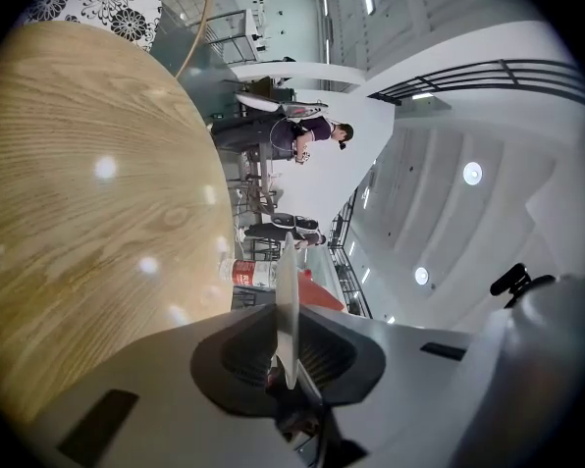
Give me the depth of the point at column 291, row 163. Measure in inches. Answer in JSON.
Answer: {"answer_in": 124.8}
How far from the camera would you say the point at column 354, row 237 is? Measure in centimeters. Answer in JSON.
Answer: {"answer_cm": 786.1}
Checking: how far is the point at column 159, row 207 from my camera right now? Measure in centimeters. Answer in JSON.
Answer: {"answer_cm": 14.0}
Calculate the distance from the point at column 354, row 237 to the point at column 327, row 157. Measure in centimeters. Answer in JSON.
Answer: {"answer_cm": 572.6}
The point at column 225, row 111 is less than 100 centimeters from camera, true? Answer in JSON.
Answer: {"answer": false}
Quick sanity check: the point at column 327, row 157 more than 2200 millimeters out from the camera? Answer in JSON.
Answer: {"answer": true}
